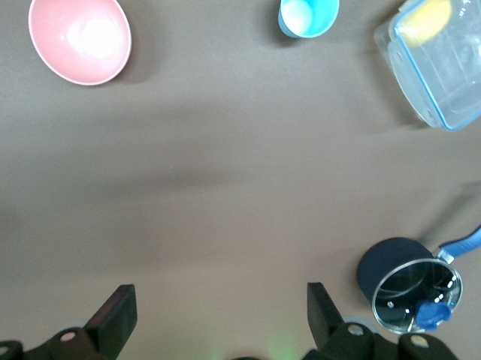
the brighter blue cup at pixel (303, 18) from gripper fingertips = 44 centimeters.
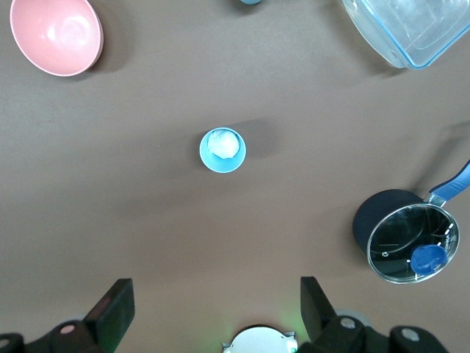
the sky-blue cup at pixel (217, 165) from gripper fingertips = 38 centimeters.
